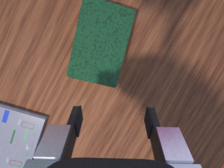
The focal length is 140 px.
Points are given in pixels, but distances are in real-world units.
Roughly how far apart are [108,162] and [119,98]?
16.8 centimetres

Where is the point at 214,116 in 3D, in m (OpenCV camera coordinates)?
(0.182, 0.059, 0.252)

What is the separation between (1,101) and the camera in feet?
0.676

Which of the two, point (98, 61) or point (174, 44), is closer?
point (98, 61)

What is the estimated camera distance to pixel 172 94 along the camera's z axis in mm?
236

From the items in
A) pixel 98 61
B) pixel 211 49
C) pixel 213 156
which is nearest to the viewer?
pixel 98 61

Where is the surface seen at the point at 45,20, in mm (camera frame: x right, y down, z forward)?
(-92, -89, 196)

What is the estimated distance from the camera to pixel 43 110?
215 mm

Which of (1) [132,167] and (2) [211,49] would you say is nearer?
(1) [132,167]

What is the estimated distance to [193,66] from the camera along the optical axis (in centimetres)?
23.2

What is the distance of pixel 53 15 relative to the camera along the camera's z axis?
19.6 cm

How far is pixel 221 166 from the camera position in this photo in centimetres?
27.1

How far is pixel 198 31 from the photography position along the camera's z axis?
0.224 meters

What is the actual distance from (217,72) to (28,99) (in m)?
0.307

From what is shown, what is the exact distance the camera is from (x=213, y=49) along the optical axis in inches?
9.13

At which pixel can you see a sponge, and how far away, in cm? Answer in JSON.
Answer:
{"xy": [100, 42], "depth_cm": 17.9}

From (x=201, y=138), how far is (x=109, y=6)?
267mm

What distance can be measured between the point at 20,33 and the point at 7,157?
0.590 ft
